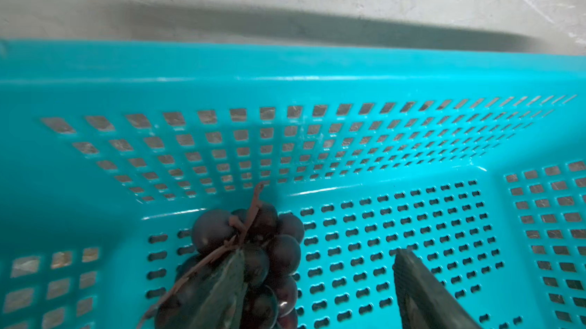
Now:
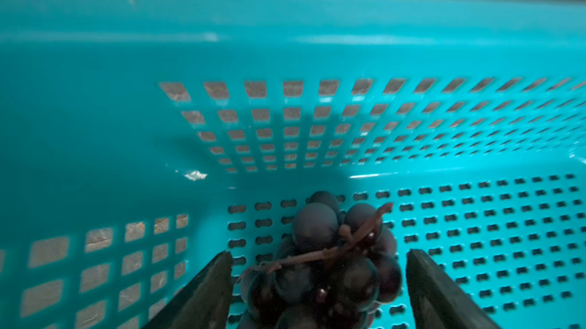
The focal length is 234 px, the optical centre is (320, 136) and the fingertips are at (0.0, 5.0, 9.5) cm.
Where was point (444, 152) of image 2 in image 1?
[368, 166]
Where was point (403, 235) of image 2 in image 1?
[327, 248]
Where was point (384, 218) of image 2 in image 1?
[307, 234]
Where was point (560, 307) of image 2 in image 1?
[471, 301]
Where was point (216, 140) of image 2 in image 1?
[118, 169]
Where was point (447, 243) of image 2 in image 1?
[368, 252]
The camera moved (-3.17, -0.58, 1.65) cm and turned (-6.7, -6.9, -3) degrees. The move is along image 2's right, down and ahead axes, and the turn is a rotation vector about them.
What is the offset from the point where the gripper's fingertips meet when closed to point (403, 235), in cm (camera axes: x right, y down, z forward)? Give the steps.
Match in image 1: (327, 248)
Lens distortion: small
Without the rotation = (327, 248) rotated by (6.7, 6.9, 3) degrees = (349, 218)
Disparity in x = 349 - 403 = -54 px
Pixels from centre = 349 - 320 = 29 px
Depth = (focal length * move right - pixels from centre * move ahead) / disparity = (234 * (-3.17) - 29 * 1.65) / (-54) = (-741.78 - 47.85) / (-54) = -789.63 / (-54) = 14.6 cm
Right of the camera ~ 5.2 cm
Down from the camera ~ 5.8 cm
Offset = (right, down, depth) - fingertips = (5.2, 5.8, 14.6) - (0.0, 5.0, 9.5) = (5.2, 0.8, 5.1) cm
Between the fingers? no
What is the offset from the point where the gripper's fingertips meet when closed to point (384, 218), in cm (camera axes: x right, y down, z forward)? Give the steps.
Match in image 1: (307, 234)
Lens distortion: small
Without the rotation = (307, 234) rotated by (6.7, 6.9, 3) degrees = (331, 203)
Disparity in x = 331 - 384 = -53 px
Pixels from centre = 331 - 320 = 11 px
Depth = (focal length * move right - pixels from centre * move ahead) / disparity = (234 * (-3.17) - 11 * 1.65) / (-53) = (-741.78 - 18.15) / (-53) = -759.93 / (-53) = 14.3 cm
Right of the camera ~ 3.9 cm
Down from the camera ~ 4.7 cm
Offset = (right, down, depth) - fingertips = (3.9, 4.7, 14.3) - (0.0, 5.0, 9.5) = (3.9, -0.3, 4.8) cm
Between the fingers? no
